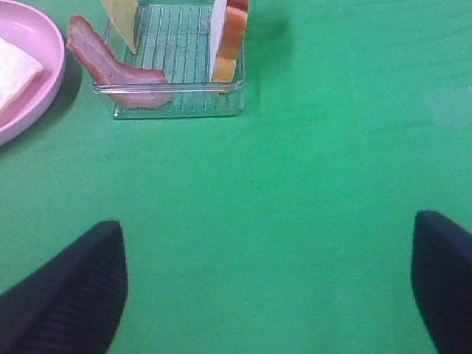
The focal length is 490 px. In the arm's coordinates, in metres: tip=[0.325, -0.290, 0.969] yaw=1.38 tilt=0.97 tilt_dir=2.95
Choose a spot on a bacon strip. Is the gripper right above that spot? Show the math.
Bacon strip: pixel (85, 44)
Spot straight below the gripper: below the picture
Gap right in the picture ≈ -0.144 m
Gap up in the picture ≈ 0.252 m
Picture right, in the arm's axes = (cos(yaw), sin(yaw)) = (cos(1.38), sin(1.38)) = (0.190, 0.982)
Picture up, in the arm's axes = (-sin(yaw), cos(yaw)) = (-0.982, 0.190)
Move = gap right * picture right + gap up * picture up = -0.144 * (0.190, 0.982) + 0.252 * (-0.982, 0.190) = (-0.275, -0.094) m
Target = tip + move = (0.325, -0.290) + (-0.275, -0.094) = (0.050, -0.384) m
Length of the move = sqrt((-0.275)^2 + (-0.094)^2) = 0.291 m
Lined up (within 0.02 m)? 0.291 >= 0.02, so no
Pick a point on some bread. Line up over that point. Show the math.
Bread: pixel (230, 12)
Spot straight below the gripper: below the picture
Gap right in the picture ≈ -0.021 m
Gap up in the picture ≈ 0.268 m
Picture right, in the arm's axes = (cos(yaw), sin(yaw)) = (cos(1.38), sin(1.38)) = (0.190, 0.982)
Picture up, in the arm's axes = (-sin(yaw), cos(yaw)) = (-0.982, 0.190)
Move = gap right * picture right + gap up * picture up = -0.021 * (0.190, 0.982) + 0.268 * (-0.982, 0.190) = (-0.267, 0.030) m
Target = tip + move = (0.325, -0.290) + (-0.267, 0.030) = (0.058, -0.260) m
Length of the move = sqrt((-0.267)^2 + 0.030^2) = 0.269 m
Lined up before the move (within 0.02 m)? 0.269 >= 0.02, so no
